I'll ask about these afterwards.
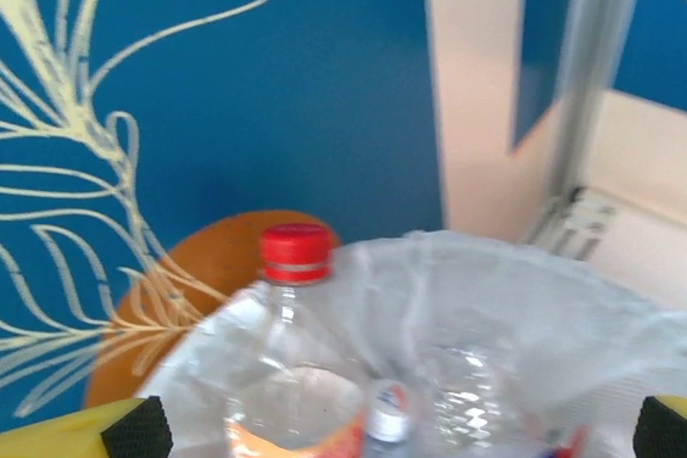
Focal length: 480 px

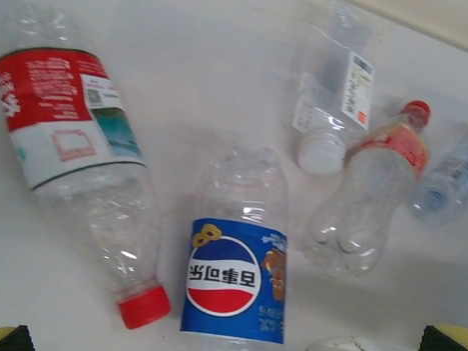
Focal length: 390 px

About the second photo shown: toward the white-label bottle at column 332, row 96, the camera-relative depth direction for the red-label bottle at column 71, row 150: farther
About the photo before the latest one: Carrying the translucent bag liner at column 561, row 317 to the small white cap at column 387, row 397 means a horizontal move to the left in the frame.
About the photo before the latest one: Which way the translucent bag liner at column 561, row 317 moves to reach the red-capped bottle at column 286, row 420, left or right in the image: left.
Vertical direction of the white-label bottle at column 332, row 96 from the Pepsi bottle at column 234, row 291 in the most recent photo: up
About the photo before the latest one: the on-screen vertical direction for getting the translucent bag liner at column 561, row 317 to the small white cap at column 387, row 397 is down
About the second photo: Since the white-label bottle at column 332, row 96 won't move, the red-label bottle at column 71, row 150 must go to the right in the image to meet it.
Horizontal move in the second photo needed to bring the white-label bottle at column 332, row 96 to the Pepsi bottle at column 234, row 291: left.
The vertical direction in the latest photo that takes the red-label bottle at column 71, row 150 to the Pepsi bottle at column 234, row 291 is down.
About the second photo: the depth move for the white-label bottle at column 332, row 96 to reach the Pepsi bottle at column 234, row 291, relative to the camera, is closer
